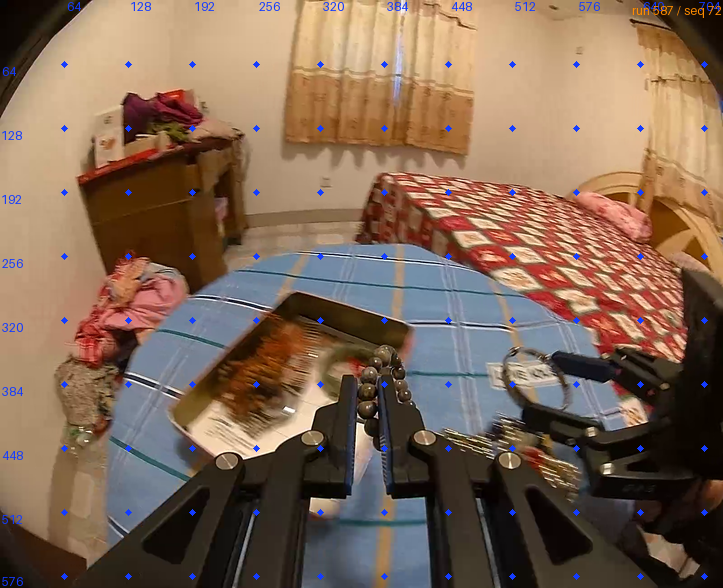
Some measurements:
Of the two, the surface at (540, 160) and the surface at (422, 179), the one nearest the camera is the surface at (422, 179).
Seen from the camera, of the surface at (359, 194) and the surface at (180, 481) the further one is the surface at (359, 194).
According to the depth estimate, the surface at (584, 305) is 0.40 m from the camera.
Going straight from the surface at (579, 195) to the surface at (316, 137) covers 1.99 m.
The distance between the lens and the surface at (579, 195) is 1.43 m.
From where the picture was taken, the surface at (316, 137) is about 1.74 m away.
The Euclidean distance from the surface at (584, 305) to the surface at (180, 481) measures 0.63 m.
